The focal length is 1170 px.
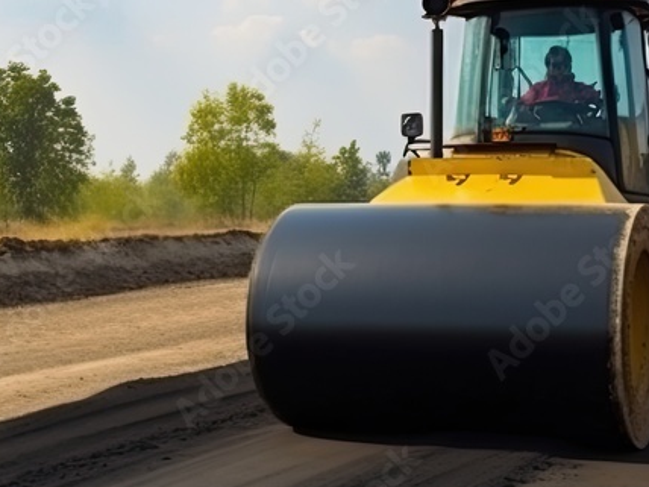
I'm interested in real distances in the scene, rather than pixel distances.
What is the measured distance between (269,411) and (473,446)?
2.04m

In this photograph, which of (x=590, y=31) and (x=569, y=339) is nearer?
(x=569, y=339)

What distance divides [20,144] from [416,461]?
47415 millimetres

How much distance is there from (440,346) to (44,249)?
1734 centimetres

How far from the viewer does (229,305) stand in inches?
835

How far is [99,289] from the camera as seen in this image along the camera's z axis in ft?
77.7

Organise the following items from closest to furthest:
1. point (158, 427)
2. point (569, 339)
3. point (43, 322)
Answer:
1. point (569, 339)
2. point (158, 427)
3. point (43, 322)

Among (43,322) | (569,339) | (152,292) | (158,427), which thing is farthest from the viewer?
(152,292)

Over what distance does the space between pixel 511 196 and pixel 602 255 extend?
4.35ft

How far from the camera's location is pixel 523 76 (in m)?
9.85

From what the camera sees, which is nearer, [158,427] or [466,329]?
[466,329]

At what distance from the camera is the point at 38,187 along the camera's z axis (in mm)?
52270

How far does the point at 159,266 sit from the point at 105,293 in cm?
363

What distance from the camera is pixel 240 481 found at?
7207 mm

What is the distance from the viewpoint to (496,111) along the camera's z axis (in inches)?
387

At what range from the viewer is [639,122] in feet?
33.1

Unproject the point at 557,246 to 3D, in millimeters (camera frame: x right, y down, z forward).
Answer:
(1483, 19, 7407)

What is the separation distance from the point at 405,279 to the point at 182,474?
188 cm

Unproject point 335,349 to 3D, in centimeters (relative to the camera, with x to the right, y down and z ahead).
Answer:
(8, 71, 781)

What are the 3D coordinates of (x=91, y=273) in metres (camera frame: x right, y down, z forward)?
(-4.69, 0.62, 24.17)

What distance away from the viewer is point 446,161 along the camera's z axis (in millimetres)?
9185

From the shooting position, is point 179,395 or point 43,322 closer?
point 179,395

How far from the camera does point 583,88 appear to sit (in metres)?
9.63
